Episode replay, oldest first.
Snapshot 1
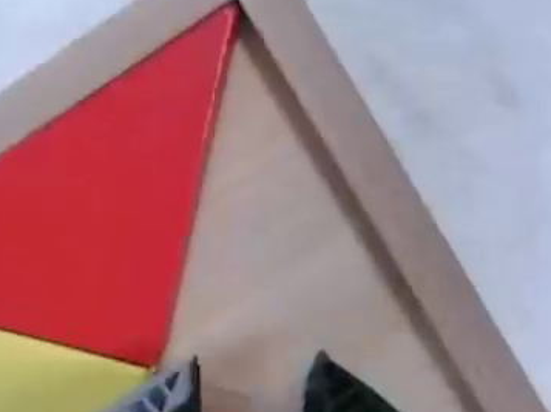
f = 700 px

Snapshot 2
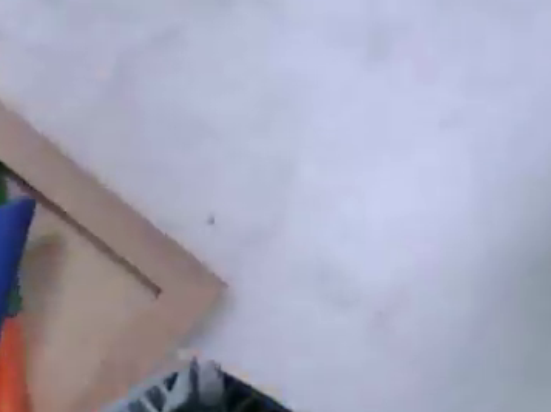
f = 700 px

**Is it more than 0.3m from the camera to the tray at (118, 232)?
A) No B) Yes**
A

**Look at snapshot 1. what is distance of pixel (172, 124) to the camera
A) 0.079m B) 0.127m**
B

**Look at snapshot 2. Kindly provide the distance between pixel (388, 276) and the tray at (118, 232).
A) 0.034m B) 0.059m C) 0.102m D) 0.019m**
B

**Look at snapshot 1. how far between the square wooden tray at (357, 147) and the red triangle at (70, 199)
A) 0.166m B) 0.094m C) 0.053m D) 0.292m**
C

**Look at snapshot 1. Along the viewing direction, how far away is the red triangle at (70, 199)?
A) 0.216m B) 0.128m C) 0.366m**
B

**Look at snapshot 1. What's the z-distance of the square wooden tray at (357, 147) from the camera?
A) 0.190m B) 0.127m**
B

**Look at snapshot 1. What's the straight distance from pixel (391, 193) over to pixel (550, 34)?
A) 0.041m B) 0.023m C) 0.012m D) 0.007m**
A

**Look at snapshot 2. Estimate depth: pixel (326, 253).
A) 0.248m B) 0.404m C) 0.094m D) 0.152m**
D

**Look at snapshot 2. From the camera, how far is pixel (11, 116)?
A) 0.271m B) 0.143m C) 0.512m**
B

